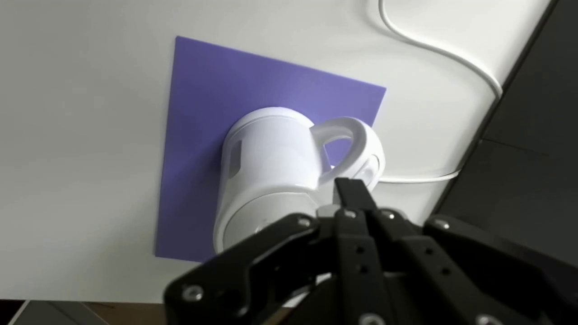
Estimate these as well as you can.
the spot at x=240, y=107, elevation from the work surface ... 0.00 m
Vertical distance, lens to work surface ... 0.41 m
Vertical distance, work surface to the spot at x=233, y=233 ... 0.18 m
